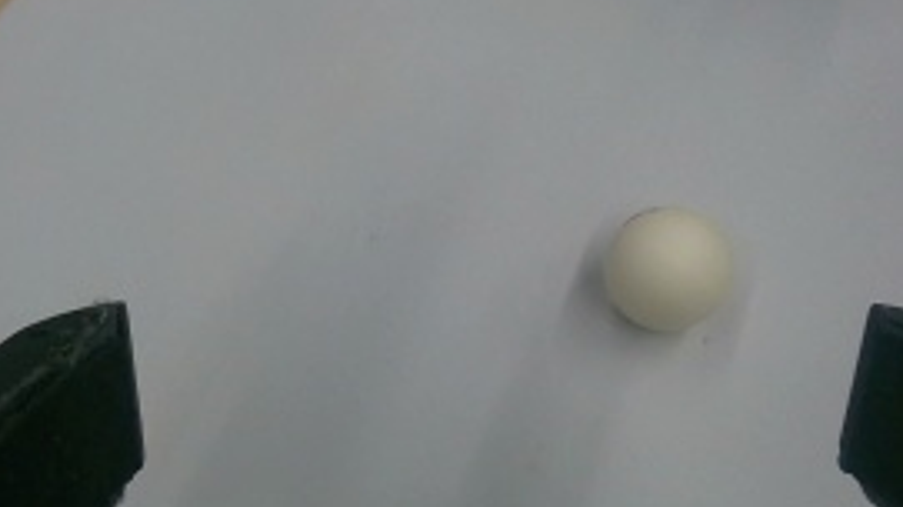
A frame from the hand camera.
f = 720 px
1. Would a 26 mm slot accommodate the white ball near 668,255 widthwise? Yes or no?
No
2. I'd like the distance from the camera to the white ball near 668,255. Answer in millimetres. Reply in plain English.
Roughly 220 mm from the viewpoint.
